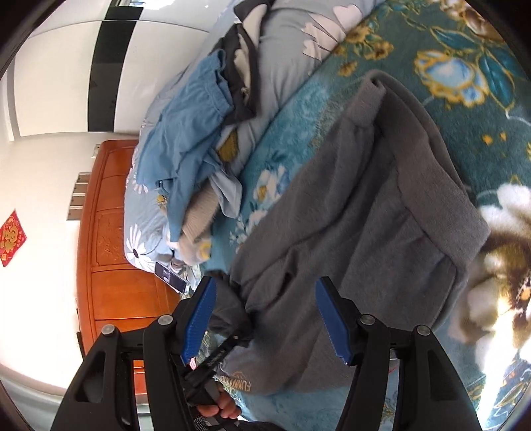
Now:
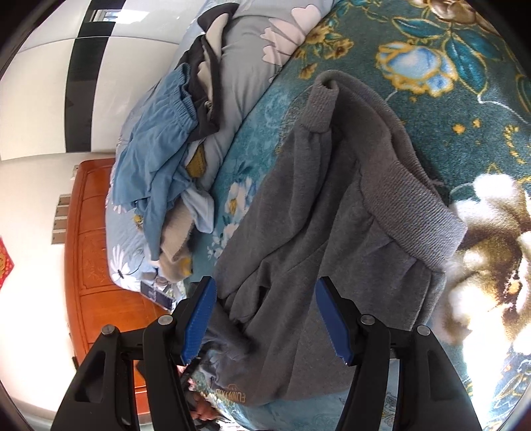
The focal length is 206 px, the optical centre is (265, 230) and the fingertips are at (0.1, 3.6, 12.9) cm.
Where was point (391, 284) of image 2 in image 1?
[419, 277]
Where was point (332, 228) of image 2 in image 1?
[367, 219]
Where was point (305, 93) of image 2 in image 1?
[345, 89]
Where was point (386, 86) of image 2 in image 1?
[423, 92]
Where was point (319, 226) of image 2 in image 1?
[353, 217]
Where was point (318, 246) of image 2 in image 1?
[349, 236]
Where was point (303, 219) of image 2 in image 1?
[339, 208]
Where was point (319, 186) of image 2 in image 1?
[357, 178]
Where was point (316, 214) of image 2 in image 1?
[352, 204]
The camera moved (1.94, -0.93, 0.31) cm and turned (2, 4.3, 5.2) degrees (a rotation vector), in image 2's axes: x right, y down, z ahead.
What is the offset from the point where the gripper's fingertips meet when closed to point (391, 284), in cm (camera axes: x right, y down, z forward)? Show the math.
Match in image 1: (419, 277)
Lens distortion: too large to triangulate
Depth by eye: about 12.0 cm
Right of the camera: about 8.8 cm
Down from the camera: about 3.8 cm
Offset = (right, down, depth) - fingertips = (8.8, 3.8, 12.0) - (0.1, 3.6, 12.9) = (8.7, 0.2, -0.9) cm
Would the fingertips close on that exact spot? no
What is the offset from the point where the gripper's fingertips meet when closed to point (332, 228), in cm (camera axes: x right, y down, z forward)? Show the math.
Match in image 1: (367, 219)
Lens distortion: too large to triangulate
Depth by eye: about 16.4 cm
Right of the camera: about 5.5 cm
Down from the camera: about -0.2 cm
Offset = (right, down, depth) - fingertips = (5.5, -0.2, 16.4) - (0.1, 3.6, 12.9) = (5.4, -3.8, 3.5) cm
Would the fingertips close on that exact spot? no
